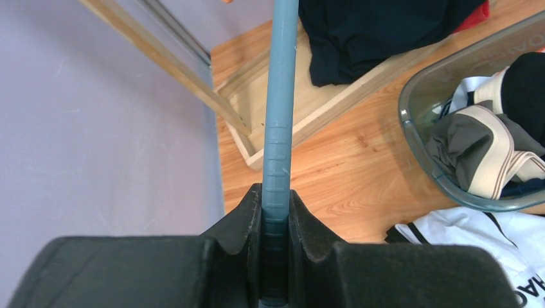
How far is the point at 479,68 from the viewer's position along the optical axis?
0.483 meters

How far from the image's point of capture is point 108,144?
42.5cm

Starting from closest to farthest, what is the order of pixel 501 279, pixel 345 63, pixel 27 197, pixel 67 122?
pixel 501 279 < pixel 27 197 < pixel 67 122 < pixel 345 63

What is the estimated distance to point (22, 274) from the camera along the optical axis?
27.9cm

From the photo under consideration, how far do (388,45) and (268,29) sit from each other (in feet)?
1.236

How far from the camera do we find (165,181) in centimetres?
51.3

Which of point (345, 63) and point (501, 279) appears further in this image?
point (345, 63)

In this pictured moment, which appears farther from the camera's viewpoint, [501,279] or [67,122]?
[67,122]

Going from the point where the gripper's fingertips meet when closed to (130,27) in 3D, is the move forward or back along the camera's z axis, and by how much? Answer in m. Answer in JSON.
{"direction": "forward", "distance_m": 0.200}

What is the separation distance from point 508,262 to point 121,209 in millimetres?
539

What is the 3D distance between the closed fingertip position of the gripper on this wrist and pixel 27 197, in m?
0.317

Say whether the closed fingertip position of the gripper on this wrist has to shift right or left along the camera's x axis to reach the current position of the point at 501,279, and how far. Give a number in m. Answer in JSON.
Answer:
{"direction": "right", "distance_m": 0.027}

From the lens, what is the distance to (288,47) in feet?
0.391

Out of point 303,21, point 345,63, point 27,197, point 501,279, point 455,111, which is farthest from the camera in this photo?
point 303,21

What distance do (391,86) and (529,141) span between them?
0.839ft

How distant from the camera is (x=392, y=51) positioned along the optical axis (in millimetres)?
480

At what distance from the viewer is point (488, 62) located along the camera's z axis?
47.9 cm

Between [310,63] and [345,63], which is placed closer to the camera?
[345,63]

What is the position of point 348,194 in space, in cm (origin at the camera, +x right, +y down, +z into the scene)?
(13.3, 7.0, 52.3)

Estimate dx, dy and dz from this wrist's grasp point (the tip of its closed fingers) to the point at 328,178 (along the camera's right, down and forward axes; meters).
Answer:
(0.101, 0.023, 0.399)

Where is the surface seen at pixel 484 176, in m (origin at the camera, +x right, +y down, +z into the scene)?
(0.279, 0.026, 0.369)

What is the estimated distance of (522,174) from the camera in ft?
1.230

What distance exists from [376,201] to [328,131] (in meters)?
0.171

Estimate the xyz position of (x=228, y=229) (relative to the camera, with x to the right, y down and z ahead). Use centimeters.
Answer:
(-1.5, 2.2, 8.6)

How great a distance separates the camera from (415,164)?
49.3cm

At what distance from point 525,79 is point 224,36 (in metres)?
0.673

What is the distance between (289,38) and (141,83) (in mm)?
501
